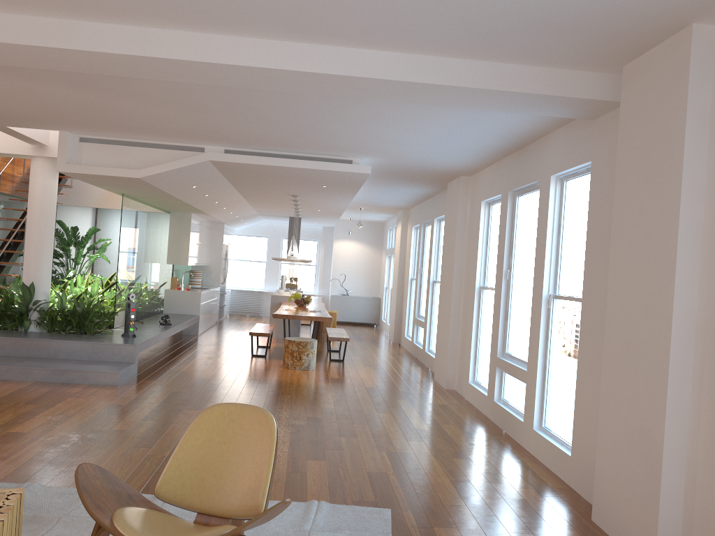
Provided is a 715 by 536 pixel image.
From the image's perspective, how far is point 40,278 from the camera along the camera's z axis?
25.7ft

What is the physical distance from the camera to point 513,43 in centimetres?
356

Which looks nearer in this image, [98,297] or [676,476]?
[676,476]

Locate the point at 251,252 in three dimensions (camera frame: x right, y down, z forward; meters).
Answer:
(-2.90, -0.41, 16.84)

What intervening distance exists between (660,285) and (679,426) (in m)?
0.72

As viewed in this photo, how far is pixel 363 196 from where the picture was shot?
35.3 feet

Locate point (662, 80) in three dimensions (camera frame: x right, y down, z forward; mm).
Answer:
(1659, -1018, 3362)

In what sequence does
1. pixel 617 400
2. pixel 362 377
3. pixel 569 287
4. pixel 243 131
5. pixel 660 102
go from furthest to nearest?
pixel 362 377, pixel 243 131, pixel 569 287, pixel 617 400, pixel 660 102

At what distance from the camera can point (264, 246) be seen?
1688 centimetres

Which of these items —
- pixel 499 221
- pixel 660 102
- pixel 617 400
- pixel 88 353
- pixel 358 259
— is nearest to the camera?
pixel 660 102

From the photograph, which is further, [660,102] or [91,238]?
[91,238]

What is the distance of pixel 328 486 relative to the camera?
408 cm

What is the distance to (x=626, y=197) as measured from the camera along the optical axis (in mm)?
3663

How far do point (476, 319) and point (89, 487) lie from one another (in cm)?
532

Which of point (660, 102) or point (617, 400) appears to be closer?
point (660, 102)

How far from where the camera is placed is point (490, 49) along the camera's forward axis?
12.1 feet

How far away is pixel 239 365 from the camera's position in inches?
336

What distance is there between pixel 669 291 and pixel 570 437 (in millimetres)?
1869

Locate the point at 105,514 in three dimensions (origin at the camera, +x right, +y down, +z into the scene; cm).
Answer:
(-100, 98, 245)

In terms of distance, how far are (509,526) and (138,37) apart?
11.9 ft

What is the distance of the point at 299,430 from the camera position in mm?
5404

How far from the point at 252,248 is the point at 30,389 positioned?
35.3ft

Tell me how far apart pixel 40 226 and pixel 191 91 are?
13.7 ft
